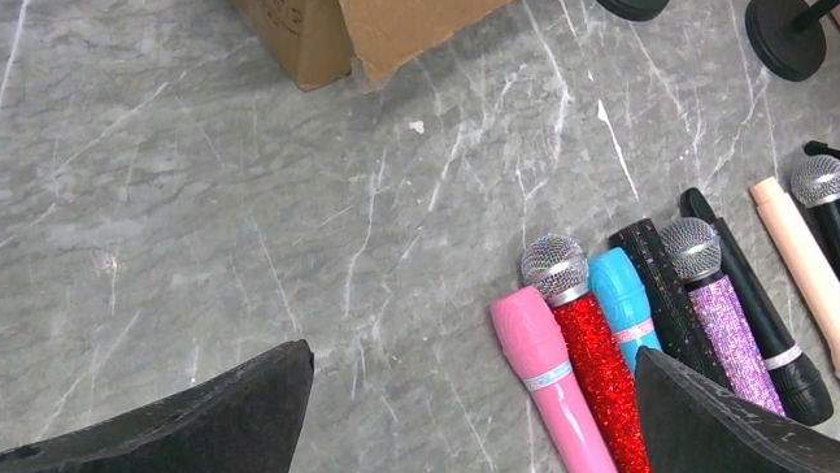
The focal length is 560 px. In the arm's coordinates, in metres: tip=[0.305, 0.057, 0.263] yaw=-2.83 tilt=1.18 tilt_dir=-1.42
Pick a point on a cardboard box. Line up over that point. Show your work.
Cardboard box: at (329, 21)
Going straight down, the gripper lands at: (354, 407)
Offset right in the image ~ -0.043 m
Offset up in the image ~ 0.226 m
Image right, in the arm's axes = (cos(yaw), sin(yaw)) = (cos(-2.83), sin(-2.83)) = (-0.952, -0.307)
Image up, in the arm's axes = (-sin(yaw), cos(yaw)) = (0.307, -0.952)
Move = offset right * image right + offset up * image up = -0.043 * (-0.952, -0.307) + 0.226 * (0.307, -0.952) = (0.110, -0.202) m
Target = tip + move = (0.305, 0.057) + (0.110, -0.202) = (0.415, -0.145) m
Distance to move = sqrt(0.110**2 + (-0.202)**2) = 0.230 m
Lined up already (within 0.02 m)? 0.230 >= 0.02, so no
